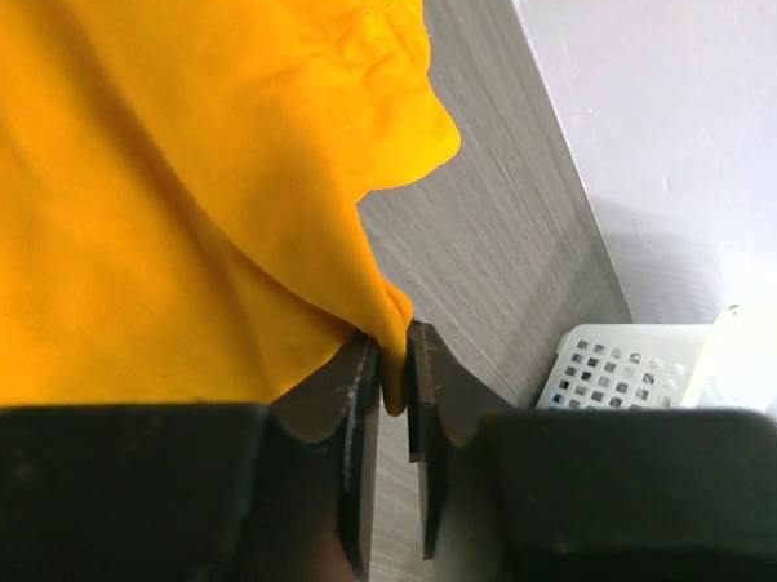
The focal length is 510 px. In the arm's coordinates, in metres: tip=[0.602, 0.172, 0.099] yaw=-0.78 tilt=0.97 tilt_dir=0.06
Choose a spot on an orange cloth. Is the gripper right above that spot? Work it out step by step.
Orange cloth: pixel (199, 116)
Going straight down, the gripper lands at: (314, 303)
Offset right in the picture ≈ -0.029 m
Offset up in the picture ≈ 0.063 m
Picture right, in the arm's axes = (cos(yaw), sin(yaw)) = (cos(-0.78), sin(-0.78)) = (0.711, -0.703)
Picture up, in the arm's axes = (-sin(yaw), cos(yaw)) = (0.703, 0.711)
Move = offset right × picture right + offset up × picture up = -0.029 × (0.711, -0.703) + 0.063 × (0.703, 0.711) = (0.024, 0.065) m
Goal = tip + move = (0.602, 0.172) + (0.024, 0.065) = (0.626, 0.237) m
Distance to move = √(0.024² + 0.065²) = 0.069 m
Lined up (within 0.02 m)? 0.069 ≥ 0.02, so no
